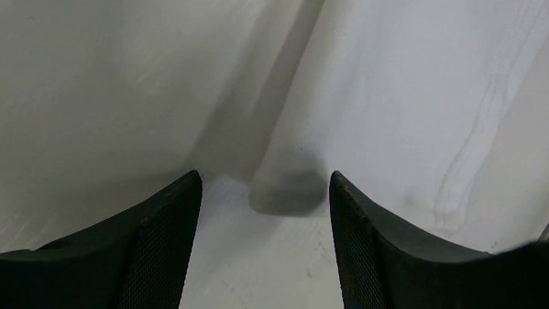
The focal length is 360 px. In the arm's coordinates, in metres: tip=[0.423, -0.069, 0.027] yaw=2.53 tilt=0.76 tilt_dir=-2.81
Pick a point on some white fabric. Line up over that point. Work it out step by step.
White fabric: at (160, 44)
Spot straight below the gripper: (247, 165)
Offset right in the image: about -0.034 m
Offset up in the image: about 0.054 m
Image right, in the arm's axes = (cos(yaw), sin(yaw)) = (cos(2.53), sin(2.53)) = (-0.819, 0.574)
Image up, in the arm's axes = (-sin(yaw), cos(yaw)) = (-0.574, -0.819)
Move = offset right * image right + offset up * image up = -0.034 * (-0.819, 0.574) + 0.054 * (-0.574, -0.819) = (-0.003, -0.064) m
Goal = tip + move = (0.423, -0.069) + (-0.003, -0.064) = (0.420, -0.133) m
Length of the move = sqrt((-0.003)^2 + (-0.064)^2) = 0.064 m
Lined up to begin with (within 0.02 m)? 0.064 >= 0.02, so no
